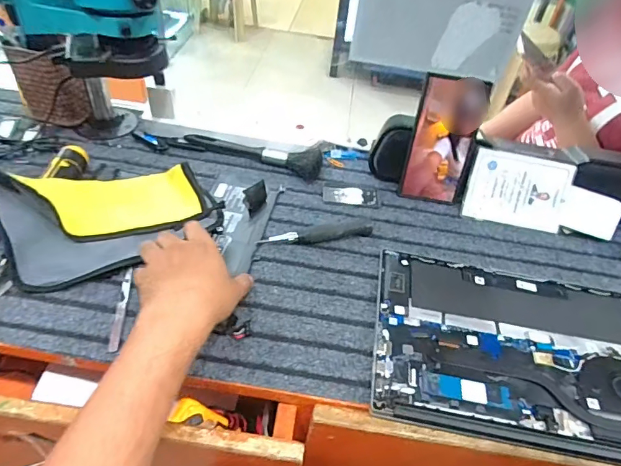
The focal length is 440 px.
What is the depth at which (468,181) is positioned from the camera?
623mm

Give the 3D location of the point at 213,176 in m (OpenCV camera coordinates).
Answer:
(-0.137, -0.078, 0.631)

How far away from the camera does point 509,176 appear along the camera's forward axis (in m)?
0.616

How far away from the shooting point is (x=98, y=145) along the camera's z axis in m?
0.663

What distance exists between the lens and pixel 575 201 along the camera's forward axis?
23.92 inches

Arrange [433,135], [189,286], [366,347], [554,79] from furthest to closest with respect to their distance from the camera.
[554,79] → [433,135] → [366,347] → [189,286]

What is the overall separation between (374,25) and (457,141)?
0.627 feet

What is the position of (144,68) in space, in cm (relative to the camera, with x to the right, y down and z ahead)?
(-21.7, -21.2, 59.4)

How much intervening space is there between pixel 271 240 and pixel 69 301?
8.95 inches

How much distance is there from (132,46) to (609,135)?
784mm

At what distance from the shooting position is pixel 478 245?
1.915 ft

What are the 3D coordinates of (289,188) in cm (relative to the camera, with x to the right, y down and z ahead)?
(-3.0, -6.1, 62.5)

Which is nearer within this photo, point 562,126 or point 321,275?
point 321,275

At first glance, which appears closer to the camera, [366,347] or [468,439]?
[468,439]

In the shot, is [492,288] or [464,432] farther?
[492,288]

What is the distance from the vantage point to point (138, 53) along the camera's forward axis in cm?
58.2

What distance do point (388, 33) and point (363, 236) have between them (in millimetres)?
278

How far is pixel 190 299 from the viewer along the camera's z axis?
1.149 ft

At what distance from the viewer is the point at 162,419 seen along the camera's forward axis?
0.305 m

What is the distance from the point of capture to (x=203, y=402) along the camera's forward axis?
50.9 centimetres

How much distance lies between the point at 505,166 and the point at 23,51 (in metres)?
0.683

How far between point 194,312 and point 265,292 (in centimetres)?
14.9

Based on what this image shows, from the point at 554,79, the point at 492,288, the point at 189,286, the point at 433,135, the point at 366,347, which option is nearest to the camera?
the point at 189,286
